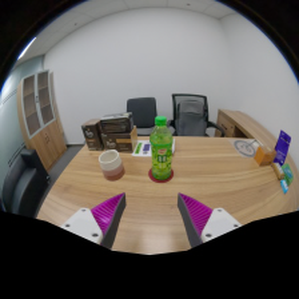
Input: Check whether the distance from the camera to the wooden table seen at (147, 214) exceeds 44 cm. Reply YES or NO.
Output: NO
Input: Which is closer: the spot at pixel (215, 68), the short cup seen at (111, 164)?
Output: Looks like the short cup seen at (111, 164).
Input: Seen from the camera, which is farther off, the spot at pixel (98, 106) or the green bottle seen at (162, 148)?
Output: The spot at pixel (98, 106) sits farther back.
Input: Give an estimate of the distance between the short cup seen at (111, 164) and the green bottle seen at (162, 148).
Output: Just about 17.3 cm.
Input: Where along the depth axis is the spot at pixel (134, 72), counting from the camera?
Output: It's roughly 131.3 cm from the lens.
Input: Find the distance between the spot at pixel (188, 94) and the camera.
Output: Depth: 116.6 cm.
